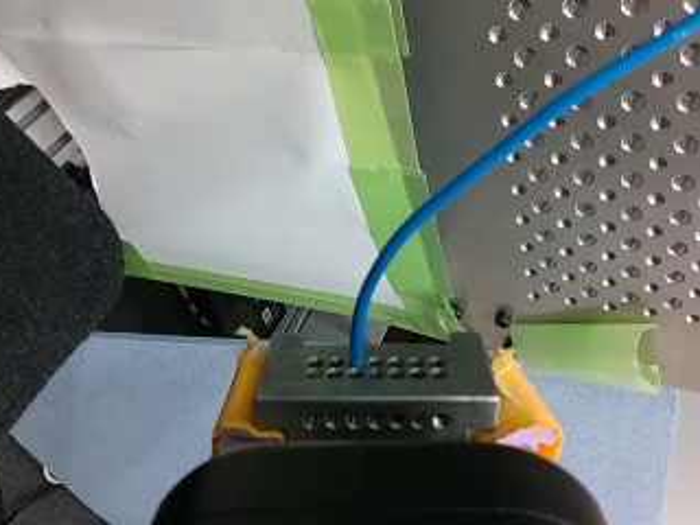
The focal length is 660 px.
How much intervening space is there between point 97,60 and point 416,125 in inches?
8.41

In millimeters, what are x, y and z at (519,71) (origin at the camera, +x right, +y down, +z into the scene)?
(68, -77, 267)

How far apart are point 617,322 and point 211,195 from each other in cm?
26.6

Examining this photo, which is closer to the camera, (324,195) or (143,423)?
(324,195)

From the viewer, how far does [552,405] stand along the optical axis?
46.4cm

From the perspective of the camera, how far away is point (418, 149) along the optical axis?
12.75 inches

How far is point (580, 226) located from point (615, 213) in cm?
1.9

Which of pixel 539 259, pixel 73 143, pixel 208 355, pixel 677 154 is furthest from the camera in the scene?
pixel 73 143

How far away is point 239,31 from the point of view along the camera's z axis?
1.054 feet

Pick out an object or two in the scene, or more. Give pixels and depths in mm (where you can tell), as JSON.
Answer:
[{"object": "green tape", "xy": [379, 184], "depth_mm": 353}, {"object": "blue cable", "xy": [412, 219]}]

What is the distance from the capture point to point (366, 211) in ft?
1.23

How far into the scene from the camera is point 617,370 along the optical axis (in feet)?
1.19

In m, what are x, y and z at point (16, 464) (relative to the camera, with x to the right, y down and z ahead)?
(-0.375, 0.228, 0.746)

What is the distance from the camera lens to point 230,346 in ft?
1.63

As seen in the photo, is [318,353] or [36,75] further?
[36,75]

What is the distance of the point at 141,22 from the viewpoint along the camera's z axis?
0.36 meters

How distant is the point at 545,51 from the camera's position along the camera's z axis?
0.842 ft

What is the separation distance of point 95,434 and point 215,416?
0.555 feet
